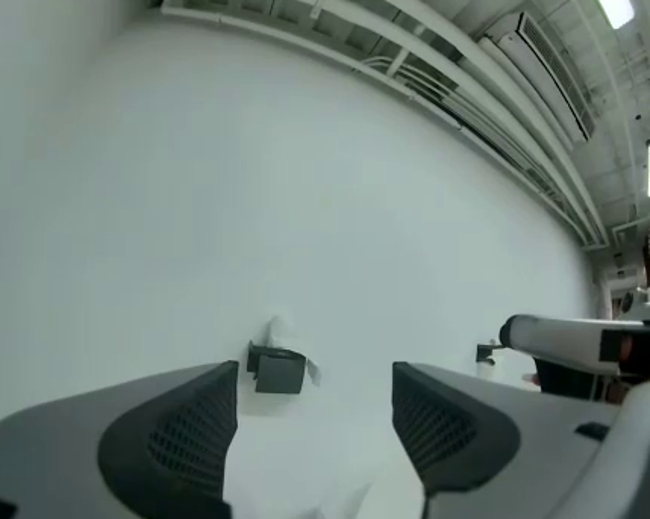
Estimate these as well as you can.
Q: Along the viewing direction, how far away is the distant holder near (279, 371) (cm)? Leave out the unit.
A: 56.8
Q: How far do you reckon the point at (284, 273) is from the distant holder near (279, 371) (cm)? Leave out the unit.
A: 29.8
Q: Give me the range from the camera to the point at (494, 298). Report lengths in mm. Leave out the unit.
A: 1181
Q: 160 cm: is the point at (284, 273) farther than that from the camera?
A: nope
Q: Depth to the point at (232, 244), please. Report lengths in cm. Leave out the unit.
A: 66.8
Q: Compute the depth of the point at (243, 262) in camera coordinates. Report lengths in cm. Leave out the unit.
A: 67.2
